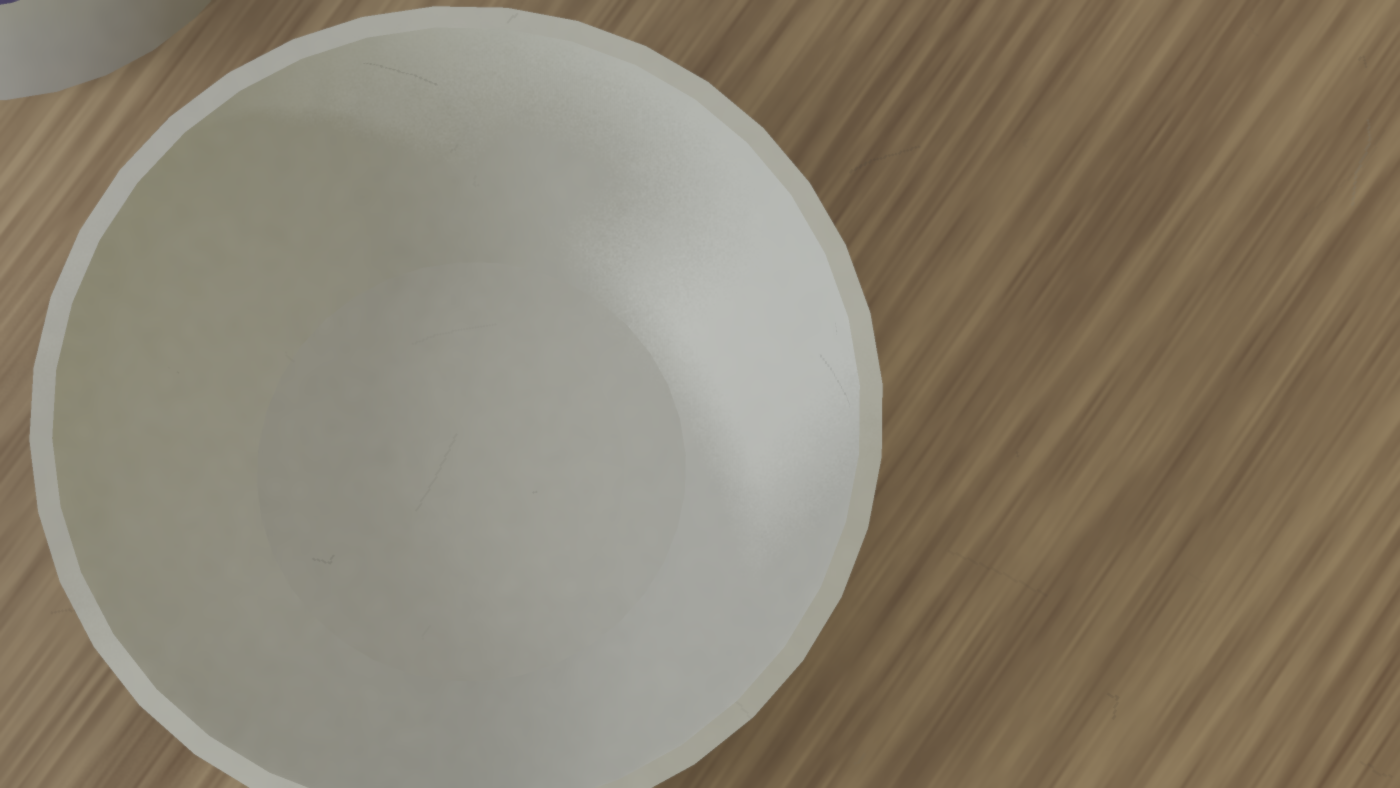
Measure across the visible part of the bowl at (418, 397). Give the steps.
Physical size: about 11.2 cm
Opposite edges: (32, 397), (881, 397)
Size in the image = 881 - 32 = 849 px
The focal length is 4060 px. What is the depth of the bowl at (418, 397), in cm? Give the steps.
Depth = focal length * physical size / size in the image = 4060 * 11.2 / 849 = 53.6 cm
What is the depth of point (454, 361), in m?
0.57
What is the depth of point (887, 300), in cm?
58.2
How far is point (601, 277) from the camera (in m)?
0.58
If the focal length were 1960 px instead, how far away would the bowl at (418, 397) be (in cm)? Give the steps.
Depth = focal length * physical size / size in the image = 1960 * 11.2 / 849 = 25.9 cm
